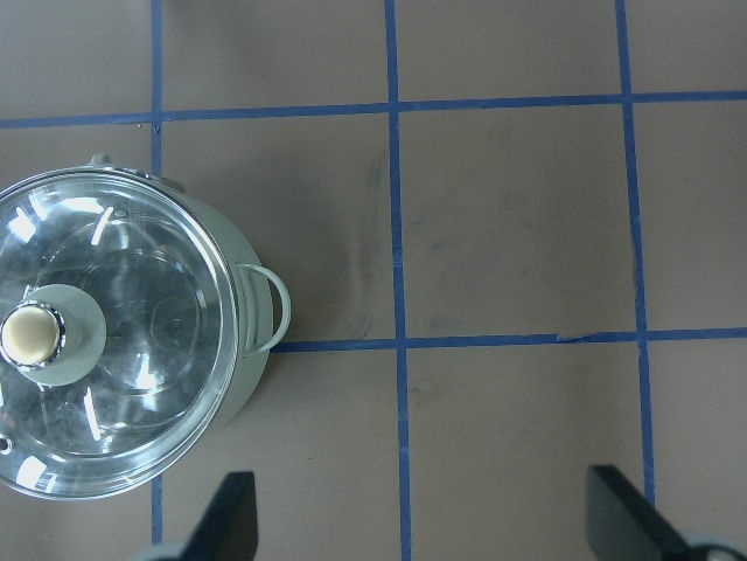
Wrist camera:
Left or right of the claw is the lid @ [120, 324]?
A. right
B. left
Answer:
B
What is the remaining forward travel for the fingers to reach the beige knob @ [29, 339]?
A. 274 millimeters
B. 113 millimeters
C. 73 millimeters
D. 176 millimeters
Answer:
D
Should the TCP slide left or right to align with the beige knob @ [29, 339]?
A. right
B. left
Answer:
B
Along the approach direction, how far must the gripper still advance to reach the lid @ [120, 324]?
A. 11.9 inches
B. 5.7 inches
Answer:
A
